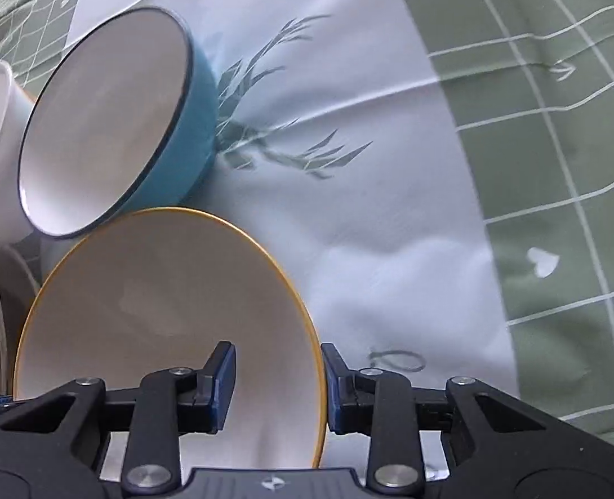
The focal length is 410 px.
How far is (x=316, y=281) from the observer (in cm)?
20.4

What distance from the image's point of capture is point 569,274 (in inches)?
6.47

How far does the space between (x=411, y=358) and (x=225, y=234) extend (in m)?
0.102

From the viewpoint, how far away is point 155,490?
0.168ft

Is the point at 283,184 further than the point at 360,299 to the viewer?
Yes

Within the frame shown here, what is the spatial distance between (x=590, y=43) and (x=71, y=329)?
0.305m

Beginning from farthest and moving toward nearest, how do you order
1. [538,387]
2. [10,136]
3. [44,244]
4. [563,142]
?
[44,244] > [10,136] > [563,142] > [538,387]

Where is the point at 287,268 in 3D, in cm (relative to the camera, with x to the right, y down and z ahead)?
(-1.0, 0.9, 21.0)

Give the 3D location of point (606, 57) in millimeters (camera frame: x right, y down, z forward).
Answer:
(167, -104, 169)

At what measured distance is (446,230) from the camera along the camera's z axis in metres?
0.190

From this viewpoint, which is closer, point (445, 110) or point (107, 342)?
point (107, 342)

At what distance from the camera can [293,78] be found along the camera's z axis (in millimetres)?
234

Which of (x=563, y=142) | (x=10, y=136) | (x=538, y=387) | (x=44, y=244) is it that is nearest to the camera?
(x=538, y=387)

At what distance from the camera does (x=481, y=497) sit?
1.97 inches

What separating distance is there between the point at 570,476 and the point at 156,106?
0.243 metres

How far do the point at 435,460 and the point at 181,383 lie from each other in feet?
0.382

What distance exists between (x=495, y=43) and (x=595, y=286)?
0.459ft

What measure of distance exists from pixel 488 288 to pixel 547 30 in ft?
0.513

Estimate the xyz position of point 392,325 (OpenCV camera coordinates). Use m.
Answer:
(0.039, 0.034, 0.188)

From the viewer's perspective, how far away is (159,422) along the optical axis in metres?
0.070

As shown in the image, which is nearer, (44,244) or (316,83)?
(316,83)

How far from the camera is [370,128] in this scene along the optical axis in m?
0.213

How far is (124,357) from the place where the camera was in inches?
6.69
